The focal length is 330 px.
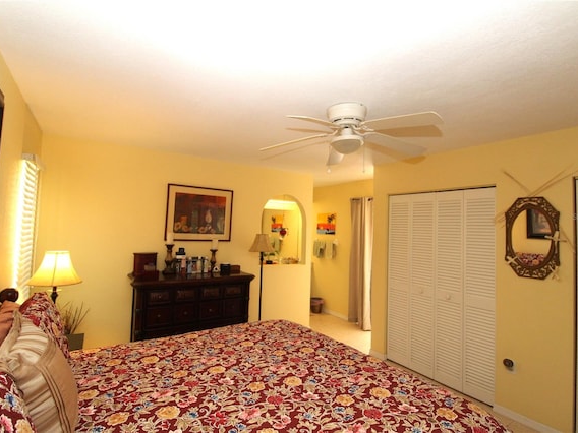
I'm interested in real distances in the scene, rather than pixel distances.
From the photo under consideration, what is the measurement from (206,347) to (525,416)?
275 cm

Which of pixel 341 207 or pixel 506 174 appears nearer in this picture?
pixel 506 174

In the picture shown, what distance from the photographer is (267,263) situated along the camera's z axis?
4.67m

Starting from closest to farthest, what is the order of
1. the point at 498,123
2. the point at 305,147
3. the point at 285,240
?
the point at 498,123
the point at 305,147
the point at 285,240

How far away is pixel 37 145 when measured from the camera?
9.81 feet

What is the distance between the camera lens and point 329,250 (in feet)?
20.7

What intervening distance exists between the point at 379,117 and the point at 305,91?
27.6 inches

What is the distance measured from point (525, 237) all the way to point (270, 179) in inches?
119

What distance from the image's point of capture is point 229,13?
1.34 meters

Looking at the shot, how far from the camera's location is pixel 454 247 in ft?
11.3

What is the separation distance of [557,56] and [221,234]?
3.59m

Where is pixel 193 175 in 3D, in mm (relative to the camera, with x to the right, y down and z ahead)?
(-1200, -519, 4071)

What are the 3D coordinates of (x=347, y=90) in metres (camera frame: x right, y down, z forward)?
(0.36, -0.78, 2.02)

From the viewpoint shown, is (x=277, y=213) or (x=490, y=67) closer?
(x=490, y=67)

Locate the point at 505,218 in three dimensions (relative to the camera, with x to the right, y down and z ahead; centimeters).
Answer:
(198, 1, 303)

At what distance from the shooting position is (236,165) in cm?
439

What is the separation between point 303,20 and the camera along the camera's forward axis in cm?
138

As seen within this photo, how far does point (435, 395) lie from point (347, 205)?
4374mm

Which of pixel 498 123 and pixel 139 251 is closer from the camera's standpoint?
pixel 498 123

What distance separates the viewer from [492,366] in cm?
308

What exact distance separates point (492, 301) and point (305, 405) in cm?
239

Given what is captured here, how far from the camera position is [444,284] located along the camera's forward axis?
3.52 meters

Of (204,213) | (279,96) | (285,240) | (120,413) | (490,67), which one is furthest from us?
(285,240)
